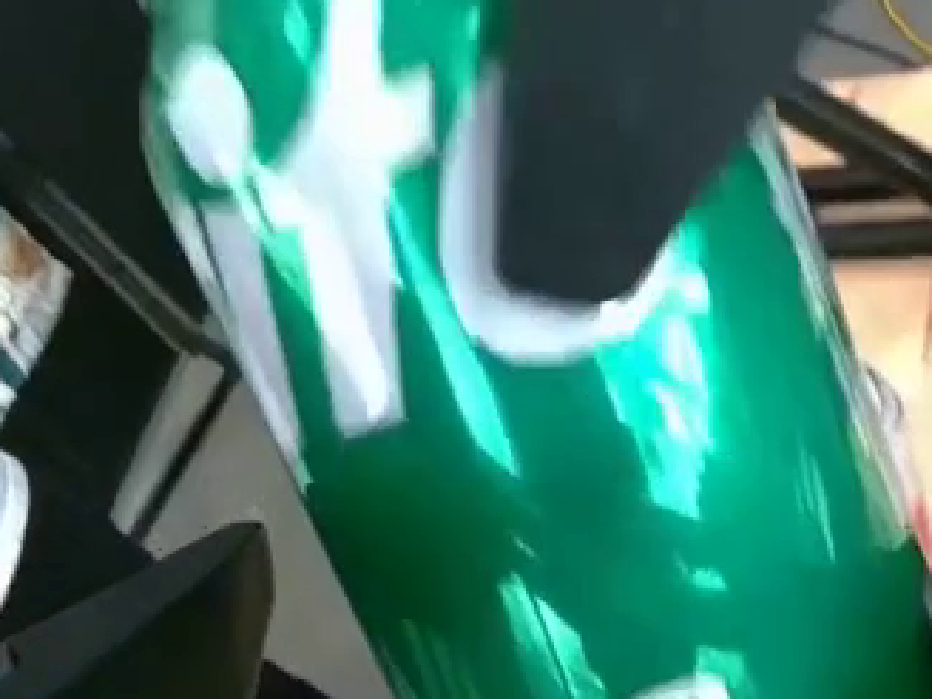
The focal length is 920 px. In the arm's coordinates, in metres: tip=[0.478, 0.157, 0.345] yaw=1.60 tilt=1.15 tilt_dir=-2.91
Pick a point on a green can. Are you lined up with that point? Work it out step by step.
Green can: at (592, 475)
Going straight down, the gripper lands at: (633, 558)
Gap right in the picture ≈ 0.006 m (as if seen from straight overhead; perspective puts the point's pixel left of the landing spot)
Gap up in the picture ≈ -0.009 m (as if seen from straight overhead; perspective puts the point's pixel above the landing spot)
Picture right, in the arm's axes = (cos(yaw), sin(yaw)) = (cos(1.60), sin(1.60)) = (-0.029, 1.000)
Picture up, in the arm's axes = (-sin(yaw), cos(yaw)) = (-1.000, -0.029)
Move = gap right * picture right + gap up * picture up = 0.006 * (-0.029, 1.000) + (-0.009) * (-1.000, -0.029) = (0.009, 0.006) m
Goal = tip + move = (0.478, 0.157) + (0.009, 0.006) = (0.487, 0.163) m
Distance to move = sqrt(0.009^2 + 0.006^2) = 0.011 m
Lined up (within 0.02 m)? 0.011 < 0.02, so yes
